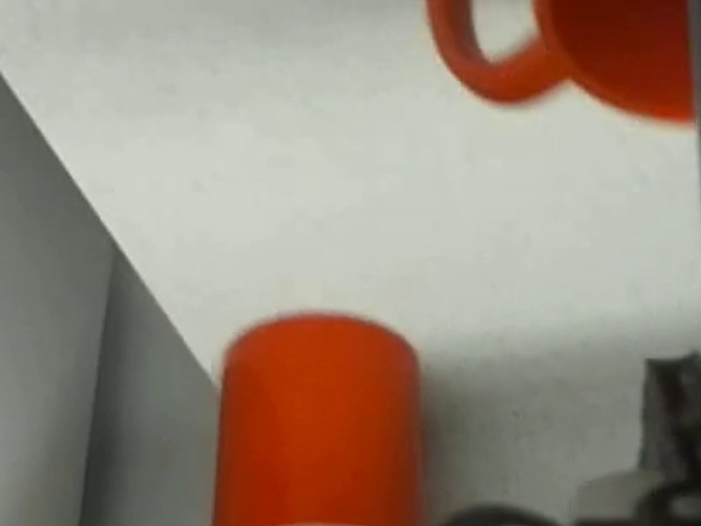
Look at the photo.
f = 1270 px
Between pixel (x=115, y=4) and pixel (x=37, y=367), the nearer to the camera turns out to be pixel (x=115, y=4).
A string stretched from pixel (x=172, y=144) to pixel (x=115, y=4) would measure 0.063 meters.
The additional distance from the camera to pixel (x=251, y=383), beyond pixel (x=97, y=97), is 0.098 meters.
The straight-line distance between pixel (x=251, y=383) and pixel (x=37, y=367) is 0.096 meters.
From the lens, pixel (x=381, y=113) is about 0.418 meters away.
